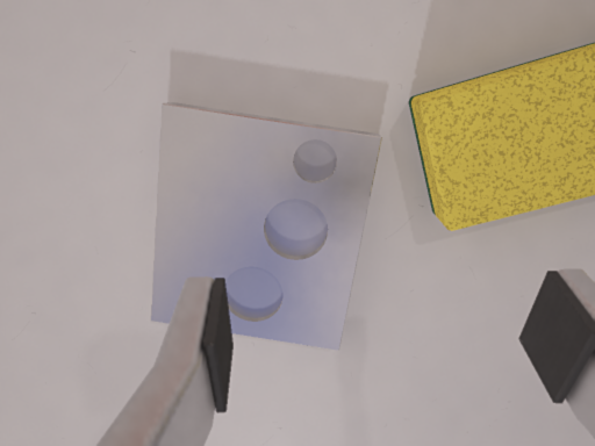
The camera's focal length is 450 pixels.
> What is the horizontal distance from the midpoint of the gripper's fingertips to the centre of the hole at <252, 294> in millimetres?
69
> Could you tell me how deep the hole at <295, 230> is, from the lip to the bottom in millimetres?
5
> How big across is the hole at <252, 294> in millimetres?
31
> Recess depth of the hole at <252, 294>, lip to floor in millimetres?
4
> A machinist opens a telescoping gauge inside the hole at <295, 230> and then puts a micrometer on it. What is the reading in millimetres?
31
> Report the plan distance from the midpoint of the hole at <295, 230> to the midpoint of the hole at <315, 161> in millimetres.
34
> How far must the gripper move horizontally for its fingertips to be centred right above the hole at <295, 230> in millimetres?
31
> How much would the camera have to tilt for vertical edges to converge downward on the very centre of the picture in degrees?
17
